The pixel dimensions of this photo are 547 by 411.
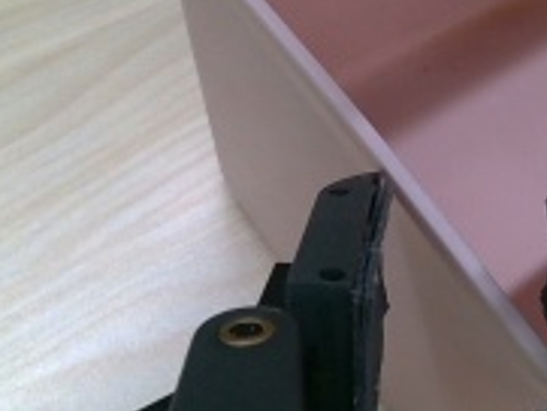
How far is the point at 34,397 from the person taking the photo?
0.21 metres

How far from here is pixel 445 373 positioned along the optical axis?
0.12m

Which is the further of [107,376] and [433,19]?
[433,19]

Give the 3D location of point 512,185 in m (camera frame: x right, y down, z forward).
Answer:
(0.090, -0.007, 0.235)

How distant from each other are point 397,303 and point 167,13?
20.2cm

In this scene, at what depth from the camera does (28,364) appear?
0.722 feet

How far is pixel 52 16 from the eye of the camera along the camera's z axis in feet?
0.94

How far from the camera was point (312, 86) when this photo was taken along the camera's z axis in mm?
96

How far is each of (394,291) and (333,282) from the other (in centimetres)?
5.1

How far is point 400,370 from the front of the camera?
6.47 inches

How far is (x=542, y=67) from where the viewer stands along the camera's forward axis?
260mm

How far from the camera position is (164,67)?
0.896ft

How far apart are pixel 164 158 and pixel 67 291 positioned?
0.186ft

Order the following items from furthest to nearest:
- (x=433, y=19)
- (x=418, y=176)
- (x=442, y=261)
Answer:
(x=433, y=19) → (x=418, y=176) → (x=442, y=261)

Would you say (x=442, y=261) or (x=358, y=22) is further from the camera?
(x=358, y=22)

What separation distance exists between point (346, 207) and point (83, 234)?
0.17m

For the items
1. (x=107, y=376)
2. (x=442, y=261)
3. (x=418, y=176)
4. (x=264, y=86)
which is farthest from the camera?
(x=418, y=176)

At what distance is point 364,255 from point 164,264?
16.2cm

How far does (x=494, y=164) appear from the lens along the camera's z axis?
0.24 m

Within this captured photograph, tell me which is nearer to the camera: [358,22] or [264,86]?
[264,86]

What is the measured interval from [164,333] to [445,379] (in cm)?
11.7

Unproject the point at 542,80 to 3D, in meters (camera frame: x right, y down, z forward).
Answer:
(0.112, -0.053, 0.257)

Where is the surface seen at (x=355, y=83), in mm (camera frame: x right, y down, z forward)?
(33, -48, 257)
